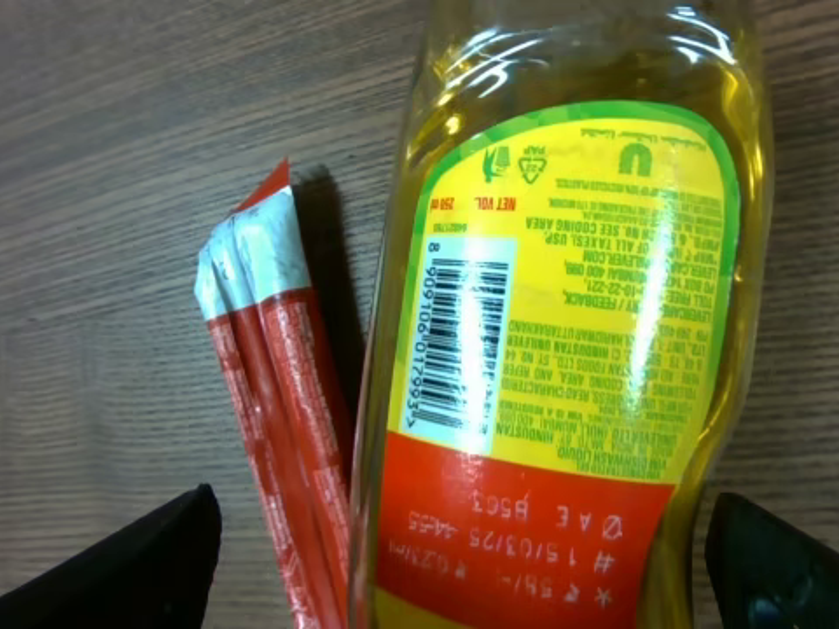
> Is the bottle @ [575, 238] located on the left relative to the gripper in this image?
No.
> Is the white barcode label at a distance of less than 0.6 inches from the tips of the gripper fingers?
No.
